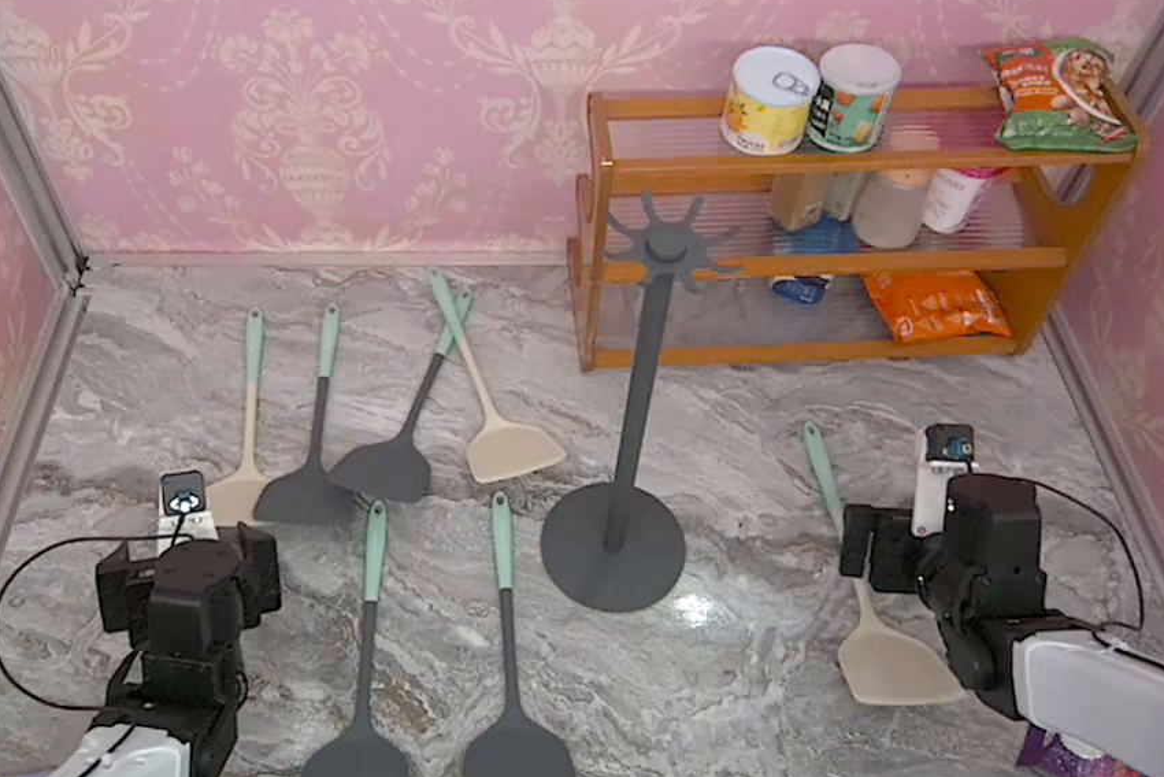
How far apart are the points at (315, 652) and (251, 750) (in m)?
0.097
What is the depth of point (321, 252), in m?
1.256
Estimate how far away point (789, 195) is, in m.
1.016
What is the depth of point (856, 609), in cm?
94.5
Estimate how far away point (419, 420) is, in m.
1.080
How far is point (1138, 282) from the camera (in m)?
1.091
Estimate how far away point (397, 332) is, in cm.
115.9
